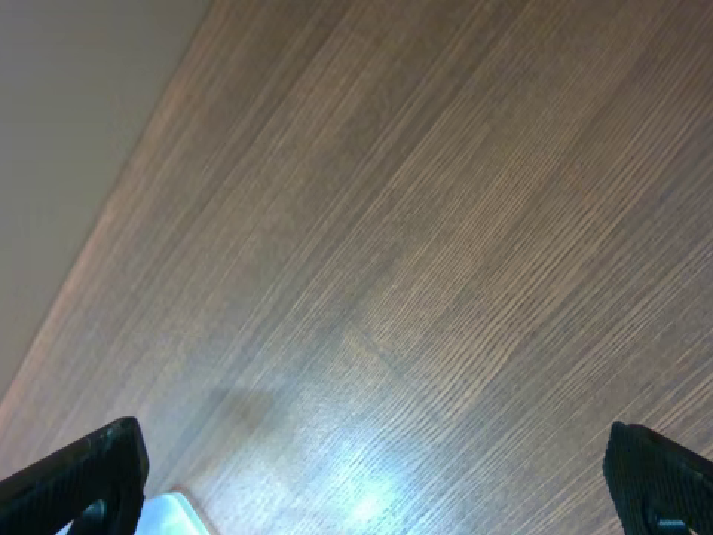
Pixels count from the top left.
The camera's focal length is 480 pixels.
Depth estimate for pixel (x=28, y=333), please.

52.6 centimetres

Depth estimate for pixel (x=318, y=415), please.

35.8 centimetres

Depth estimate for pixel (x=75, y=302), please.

50.0 centimetres

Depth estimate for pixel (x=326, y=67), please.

37.5 centimetres

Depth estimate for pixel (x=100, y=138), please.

45.4 centimetres

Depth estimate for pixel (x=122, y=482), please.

8.9 centimetres

